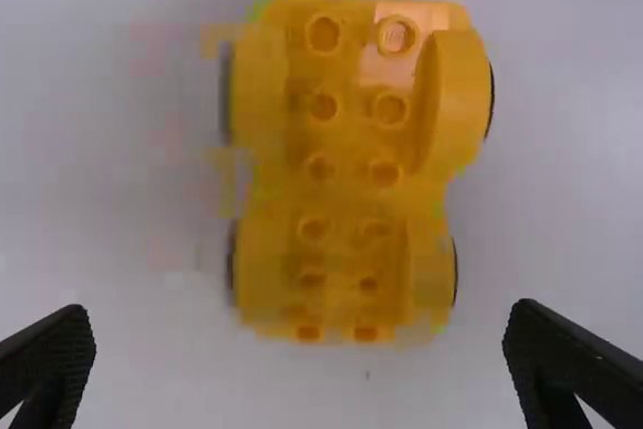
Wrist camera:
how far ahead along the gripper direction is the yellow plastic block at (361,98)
2.4 cm
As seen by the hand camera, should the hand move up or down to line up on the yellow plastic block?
up
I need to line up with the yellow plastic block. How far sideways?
right 1.4 cm
